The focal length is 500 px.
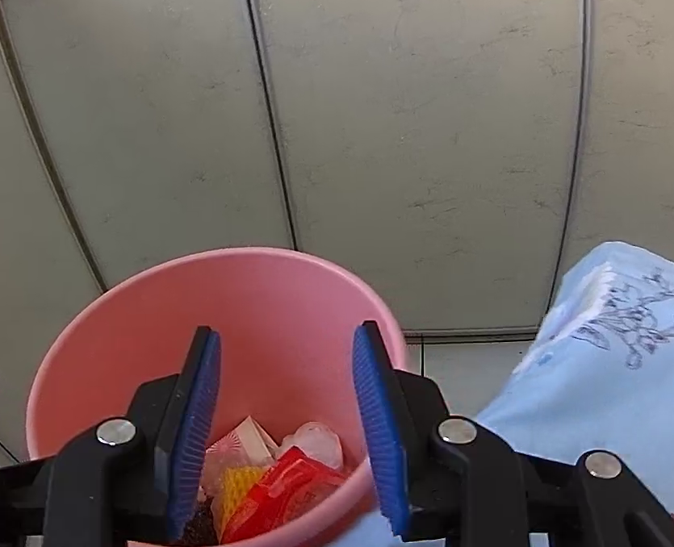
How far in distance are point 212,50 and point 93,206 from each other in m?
0.348

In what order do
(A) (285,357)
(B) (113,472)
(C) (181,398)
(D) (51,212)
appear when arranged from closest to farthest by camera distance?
1. (B) (113,472)
2. (C) (181,398)
3. (A) (285,357)
4. (D) (51,212)

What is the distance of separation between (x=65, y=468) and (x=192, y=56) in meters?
0.588

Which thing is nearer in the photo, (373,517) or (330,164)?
(373,517)

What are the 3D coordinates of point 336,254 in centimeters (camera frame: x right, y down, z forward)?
(-0.1, -2.8, 74.0)

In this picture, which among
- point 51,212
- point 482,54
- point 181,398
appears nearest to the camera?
point 181,398

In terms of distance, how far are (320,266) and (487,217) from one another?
1.360 feet

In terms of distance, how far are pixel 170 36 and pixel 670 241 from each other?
786mm

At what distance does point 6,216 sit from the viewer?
0.596 metres

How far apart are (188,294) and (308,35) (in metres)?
0.348

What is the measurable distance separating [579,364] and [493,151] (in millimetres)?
421

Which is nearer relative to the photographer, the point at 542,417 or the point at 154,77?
the point at 542,417

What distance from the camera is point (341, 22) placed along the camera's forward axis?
0.514 metres

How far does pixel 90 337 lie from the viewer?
30.8cm

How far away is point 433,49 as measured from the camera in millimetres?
524

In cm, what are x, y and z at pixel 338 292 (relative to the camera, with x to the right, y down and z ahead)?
(0.1, 1.2, 32.2)

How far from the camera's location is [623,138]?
56.2 cm

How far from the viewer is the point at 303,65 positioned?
553 mm

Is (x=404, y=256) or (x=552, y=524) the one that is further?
(x=404, y=256)

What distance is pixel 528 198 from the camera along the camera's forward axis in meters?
0.641

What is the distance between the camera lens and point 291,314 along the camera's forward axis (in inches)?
14.27

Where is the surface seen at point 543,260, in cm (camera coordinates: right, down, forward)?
(31.4, -1.2, 70.9)

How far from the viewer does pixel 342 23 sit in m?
0.514
